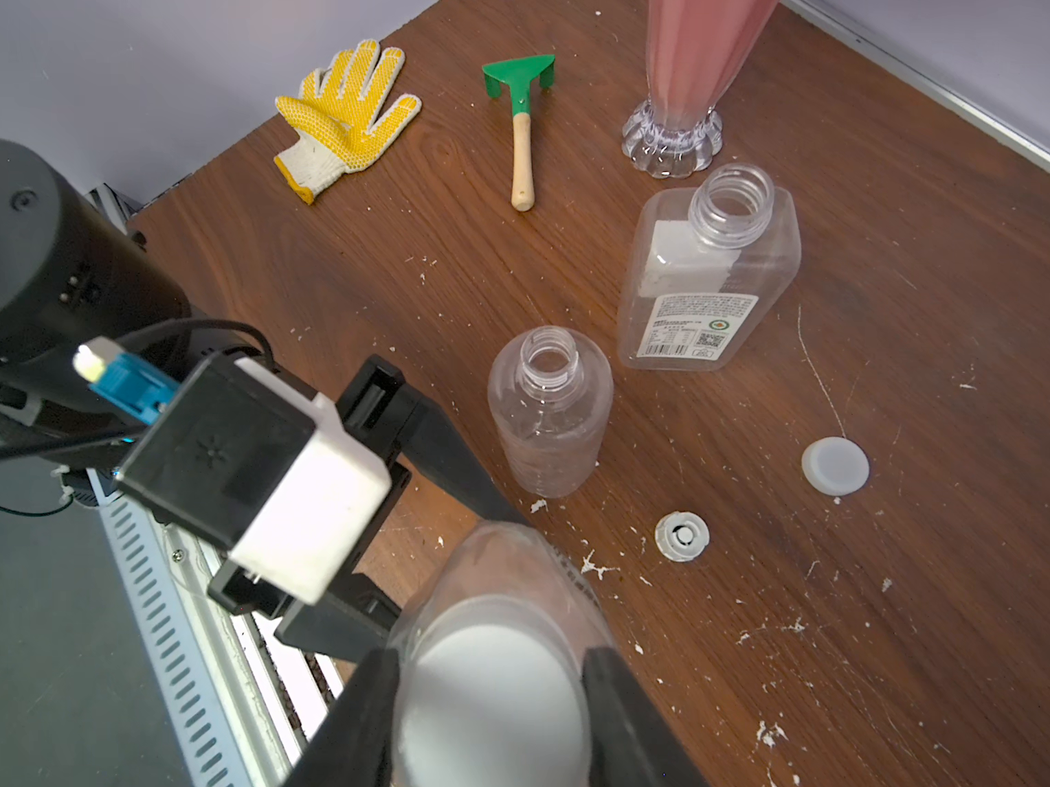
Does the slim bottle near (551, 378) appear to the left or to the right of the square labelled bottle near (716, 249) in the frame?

left

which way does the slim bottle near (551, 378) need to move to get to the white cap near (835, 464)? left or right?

right

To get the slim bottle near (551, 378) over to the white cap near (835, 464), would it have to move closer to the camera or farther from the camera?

farther

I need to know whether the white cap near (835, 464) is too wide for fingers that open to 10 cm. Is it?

no

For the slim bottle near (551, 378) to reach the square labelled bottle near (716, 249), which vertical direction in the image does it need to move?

up

